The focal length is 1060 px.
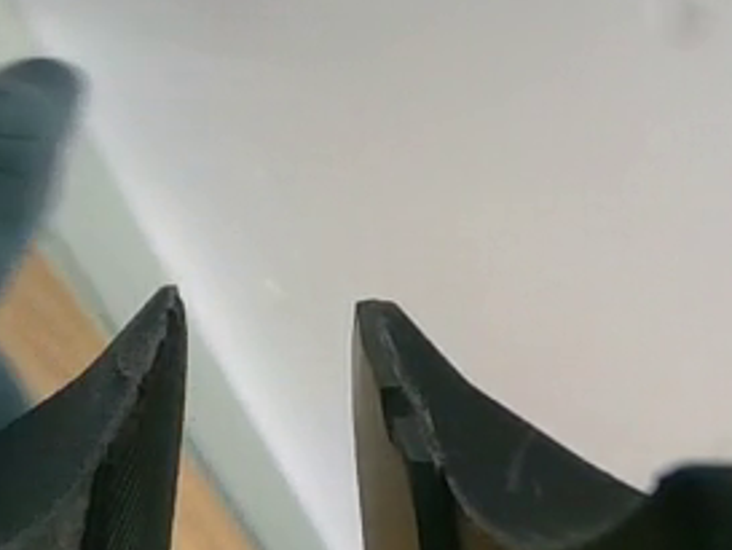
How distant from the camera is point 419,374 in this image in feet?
0.38

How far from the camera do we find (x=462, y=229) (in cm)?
21.0

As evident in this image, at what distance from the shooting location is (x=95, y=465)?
87 millimetres

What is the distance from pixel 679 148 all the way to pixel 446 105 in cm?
4.0

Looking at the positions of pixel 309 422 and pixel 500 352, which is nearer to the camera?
pixel 500 352

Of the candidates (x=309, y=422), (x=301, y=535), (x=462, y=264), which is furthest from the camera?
(x=301, y=535)

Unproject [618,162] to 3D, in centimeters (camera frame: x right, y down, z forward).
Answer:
(4.3, -2.0, 18.4)

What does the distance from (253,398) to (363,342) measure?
5.98 inches

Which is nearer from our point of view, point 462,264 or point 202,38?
point 202,38

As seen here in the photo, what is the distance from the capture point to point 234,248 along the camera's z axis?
0.24 meters

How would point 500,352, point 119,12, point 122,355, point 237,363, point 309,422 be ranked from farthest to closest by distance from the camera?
point 309,422 → point 237,363 → point 500,352 → point 119,12 → point 122,355

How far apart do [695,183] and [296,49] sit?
0.238 ft

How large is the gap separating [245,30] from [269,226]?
54 millimetres

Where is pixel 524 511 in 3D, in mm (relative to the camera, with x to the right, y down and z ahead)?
(11, 17, 77)

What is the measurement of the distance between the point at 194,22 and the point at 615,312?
0.333 feet

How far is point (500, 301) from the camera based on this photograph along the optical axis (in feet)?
0.74

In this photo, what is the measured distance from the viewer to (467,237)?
0.692 ft

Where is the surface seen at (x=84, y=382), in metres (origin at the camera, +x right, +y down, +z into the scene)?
(-0.030, 0.011, 0.110)

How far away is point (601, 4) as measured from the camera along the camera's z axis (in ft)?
0.52

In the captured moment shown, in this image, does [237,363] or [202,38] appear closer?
[202,38]

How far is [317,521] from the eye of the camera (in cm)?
32.4

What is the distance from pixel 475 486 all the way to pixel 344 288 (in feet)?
0.51

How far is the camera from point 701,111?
0.559ft
